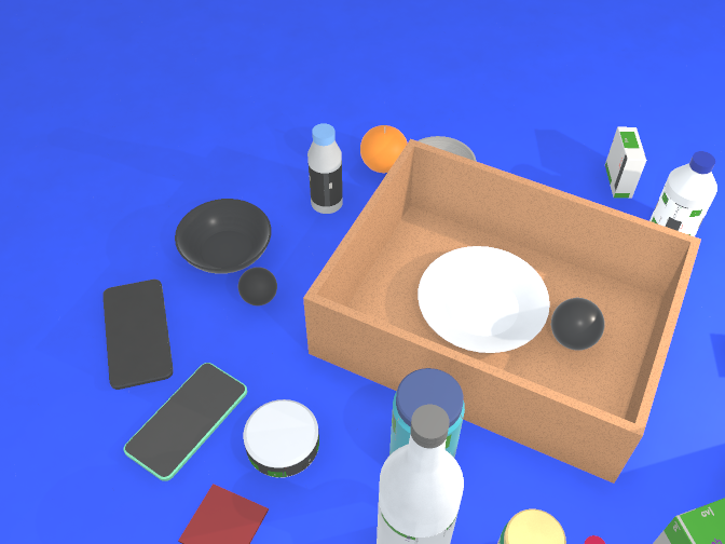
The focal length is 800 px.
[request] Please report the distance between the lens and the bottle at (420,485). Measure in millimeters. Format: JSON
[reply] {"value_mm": 674}
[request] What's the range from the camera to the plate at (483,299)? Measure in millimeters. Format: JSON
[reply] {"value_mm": 1064}
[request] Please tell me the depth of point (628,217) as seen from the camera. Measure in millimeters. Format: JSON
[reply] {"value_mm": 1004}
